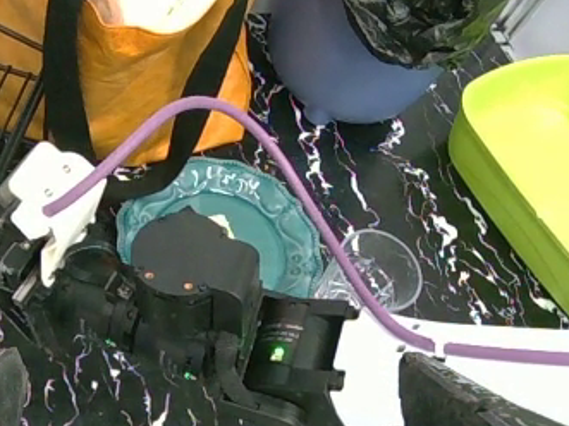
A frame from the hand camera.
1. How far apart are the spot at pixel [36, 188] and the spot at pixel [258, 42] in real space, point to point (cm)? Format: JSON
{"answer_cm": 54.9}
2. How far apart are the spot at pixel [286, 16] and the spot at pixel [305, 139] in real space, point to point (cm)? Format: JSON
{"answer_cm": 13.8}
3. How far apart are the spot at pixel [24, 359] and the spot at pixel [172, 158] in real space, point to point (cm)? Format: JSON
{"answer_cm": 23.1}
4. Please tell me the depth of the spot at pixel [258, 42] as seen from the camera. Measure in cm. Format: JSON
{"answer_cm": 86.6}
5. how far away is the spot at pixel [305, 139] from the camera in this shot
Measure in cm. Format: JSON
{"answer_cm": 80.2}
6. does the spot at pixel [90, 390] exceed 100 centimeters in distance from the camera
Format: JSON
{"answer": false}
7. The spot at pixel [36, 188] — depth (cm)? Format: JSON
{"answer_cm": 36.5}
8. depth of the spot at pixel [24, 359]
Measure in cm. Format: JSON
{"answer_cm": 54.8}
